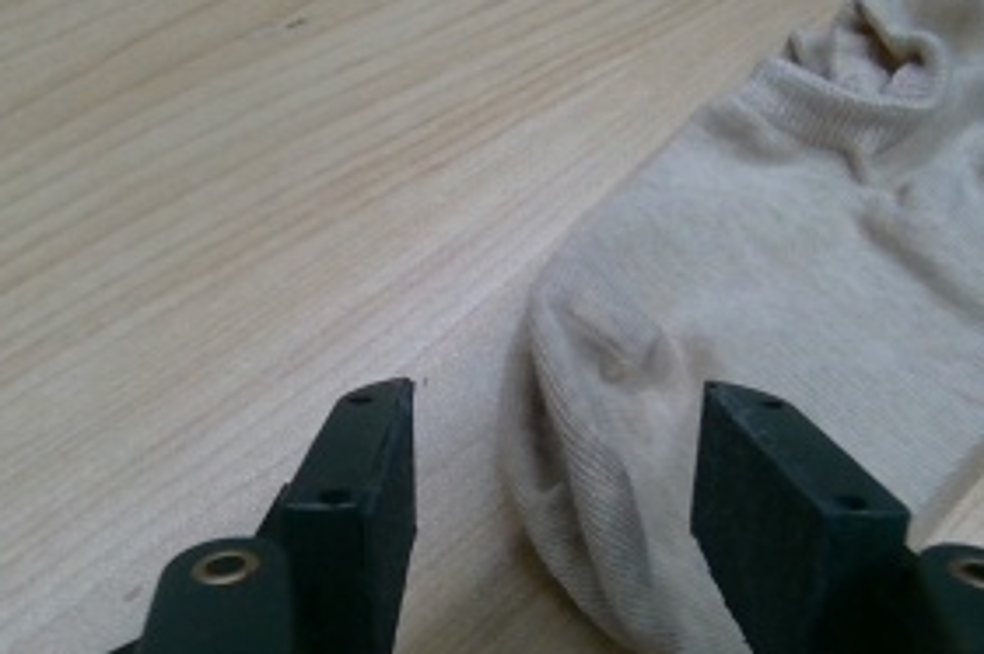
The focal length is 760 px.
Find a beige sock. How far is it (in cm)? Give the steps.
Pixel: (842, 257)
Edges: (663, 150), (967, 474)
Size in pixels = √((967 − 663)² + (474 − 150)²) = 444 px
Actual size ≈ 9.1 cm
Distance from the camera = focal length × actual size ÷ size in pixels = 760 × 9.1 ÷ 444 = 15.6 cm
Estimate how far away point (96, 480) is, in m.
0.13
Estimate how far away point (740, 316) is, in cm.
14.6
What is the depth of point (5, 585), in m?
0.12
